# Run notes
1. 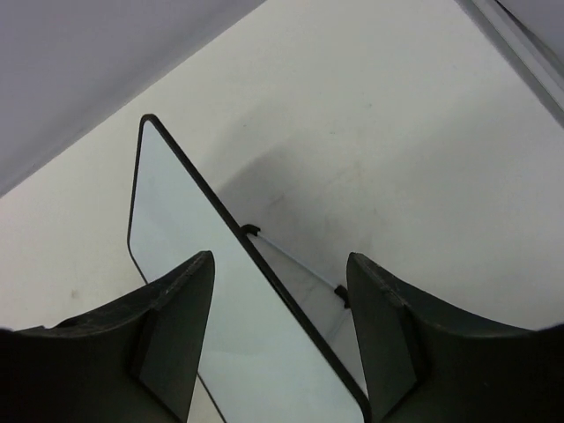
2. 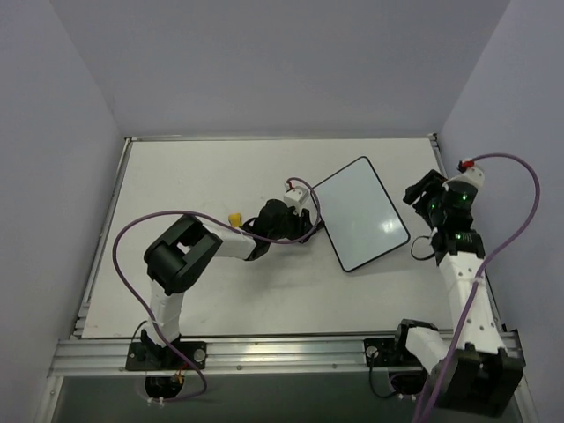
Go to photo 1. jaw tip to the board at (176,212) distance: 185 mm
